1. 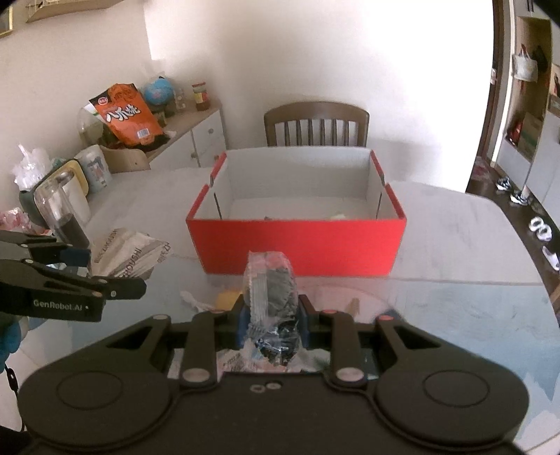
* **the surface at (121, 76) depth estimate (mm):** 840
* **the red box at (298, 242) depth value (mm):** 326
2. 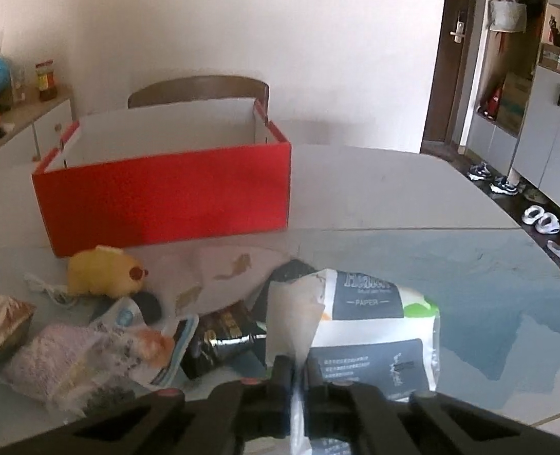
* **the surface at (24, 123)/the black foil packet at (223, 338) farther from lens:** surface at (24, 123)
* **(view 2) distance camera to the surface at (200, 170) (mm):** 386
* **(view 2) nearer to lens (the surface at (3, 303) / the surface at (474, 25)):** surface at (3, 303)
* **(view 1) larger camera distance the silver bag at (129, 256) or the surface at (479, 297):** surface at (479, 297)
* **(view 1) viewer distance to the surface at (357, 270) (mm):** 356
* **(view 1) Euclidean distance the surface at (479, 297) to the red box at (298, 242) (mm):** 305
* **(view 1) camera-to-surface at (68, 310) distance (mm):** 113
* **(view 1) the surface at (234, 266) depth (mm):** 374
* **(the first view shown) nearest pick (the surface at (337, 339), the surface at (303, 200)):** surface at (337, 339)
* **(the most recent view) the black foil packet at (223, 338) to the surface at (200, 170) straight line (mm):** 186
